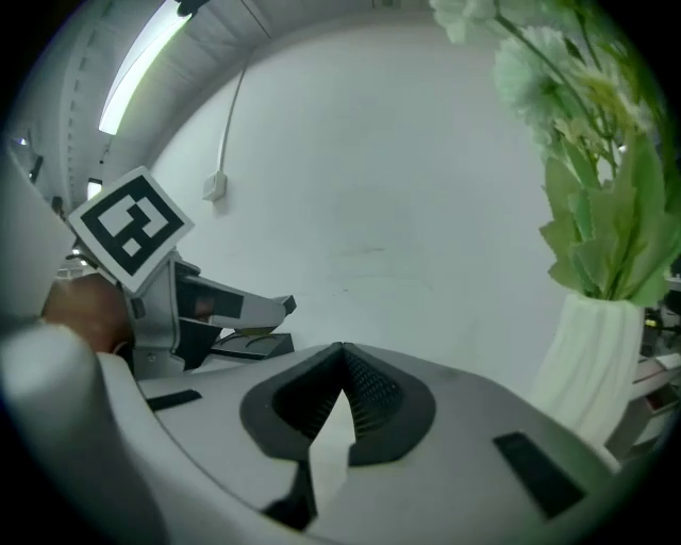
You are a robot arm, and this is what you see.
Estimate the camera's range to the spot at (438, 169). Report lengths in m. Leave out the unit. 0.305
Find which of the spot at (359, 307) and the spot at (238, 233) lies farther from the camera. spot at (238, 233)
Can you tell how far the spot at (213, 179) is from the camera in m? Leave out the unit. 0.446
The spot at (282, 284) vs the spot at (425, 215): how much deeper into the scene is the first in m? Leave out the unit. 0.104
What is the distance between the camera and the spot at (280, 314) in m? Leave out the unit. 0.151
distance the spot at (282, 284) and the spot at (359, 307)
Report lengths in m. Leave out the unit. 0.215
